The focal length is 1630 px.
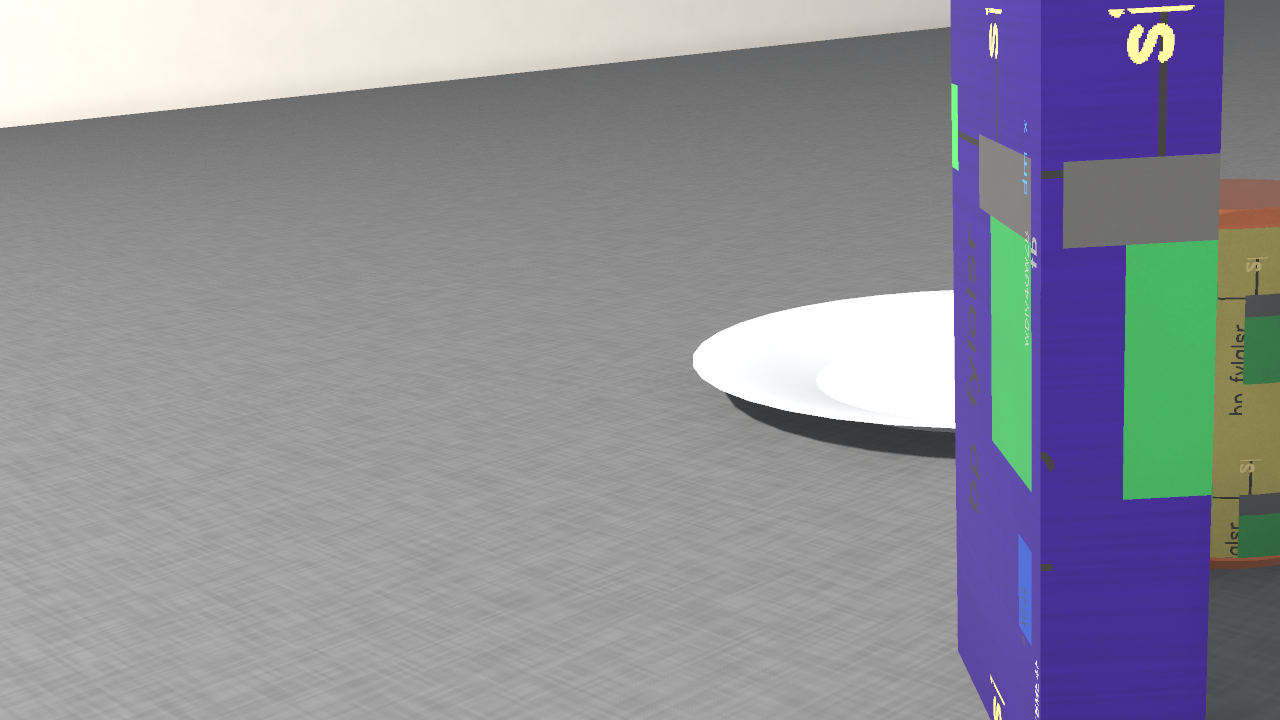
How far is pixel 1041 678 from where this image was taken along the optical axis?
0.347 m

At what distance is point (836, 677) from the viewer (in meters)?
0.436

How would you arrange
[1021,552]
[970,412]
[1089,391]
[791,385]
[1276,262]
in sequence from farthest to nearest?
[791,385] > [1276,262] > [970,412] > [1021,552] > [1089,391]

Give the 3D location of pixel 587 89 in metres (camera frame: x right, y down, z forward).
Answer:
(-0.087, -0.450, 2.713)

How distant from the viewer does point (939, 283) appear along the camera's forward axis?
0.949m

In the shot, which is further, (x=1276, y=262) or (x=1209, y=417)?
(x=1276, y=262)

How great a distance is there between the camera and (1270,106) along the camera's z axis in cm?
182.2

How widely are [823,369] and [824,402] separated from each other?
0.078 meters

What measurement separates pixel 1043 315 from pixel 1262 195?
0.199 meters

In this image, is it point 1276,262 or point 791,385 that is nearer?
point 1276,262

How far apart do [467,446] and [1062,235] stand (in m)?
0.385

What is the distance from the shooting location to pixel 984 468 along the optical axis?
1.296ft

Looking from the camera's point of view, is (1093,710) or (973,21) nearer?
(1093,710)

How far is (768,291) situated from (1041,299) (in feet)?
2.056

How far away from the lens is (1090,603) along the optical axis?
1.126 feet

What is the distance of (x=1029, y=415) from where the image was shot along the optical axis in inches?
13.53

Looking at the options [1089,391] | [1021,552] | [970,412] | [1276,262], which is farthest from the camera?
[1276,262]

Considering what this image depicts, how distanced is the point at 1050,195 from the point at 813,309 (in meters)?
0.497

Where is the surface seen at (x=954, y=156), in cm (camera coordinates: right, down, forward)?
(7.9, -5.1, 41.2)

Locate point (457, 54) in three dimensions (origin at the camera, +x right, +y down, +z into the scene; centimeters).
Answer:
(-35.8, -59.9, 319.4)

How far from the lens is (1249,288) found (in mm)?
470

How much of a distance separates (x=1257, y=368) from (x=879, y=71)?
7.635 ft

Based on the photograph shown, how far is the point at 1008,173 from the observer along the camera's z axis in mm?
351
